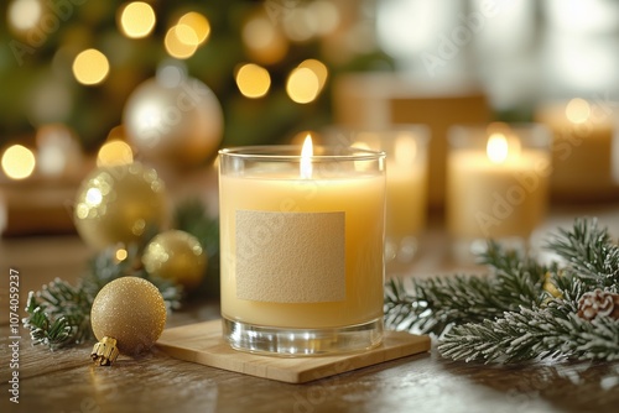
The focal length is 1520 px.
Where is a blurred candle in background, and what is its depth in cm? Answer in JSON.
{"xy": [396, 183], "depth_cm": 110.1}
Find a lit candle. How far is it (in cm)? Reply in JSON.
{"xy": [301, 247], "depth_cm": 70.9}
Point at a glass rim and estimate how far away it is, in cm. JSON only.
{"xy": [296, 152], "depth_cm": 77.2}
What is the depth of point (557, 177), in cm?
134.5
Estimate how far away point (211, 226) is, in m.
0.94
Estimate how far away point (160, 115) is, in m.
1.36
